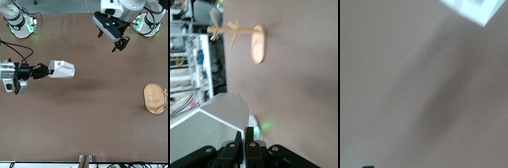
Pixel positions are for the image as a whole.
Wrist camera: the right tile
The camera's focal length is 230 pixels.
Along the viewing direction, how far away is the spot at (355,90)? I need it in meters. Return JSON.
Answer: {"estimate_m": 0.625}
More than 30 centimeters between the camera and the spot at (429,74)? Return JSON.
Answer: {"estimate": true}
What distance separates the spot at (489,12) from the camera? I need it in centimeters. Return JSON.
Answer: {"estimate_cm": 32.0}
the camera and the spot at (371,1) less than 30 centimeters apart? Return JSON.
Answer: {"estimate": false}
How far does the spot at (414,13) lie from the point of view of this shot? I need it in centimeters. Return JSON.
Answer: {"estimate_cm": 64.7}
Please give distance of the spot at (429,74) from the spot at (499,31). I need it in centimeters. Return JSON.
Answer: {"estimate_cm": 23.7}
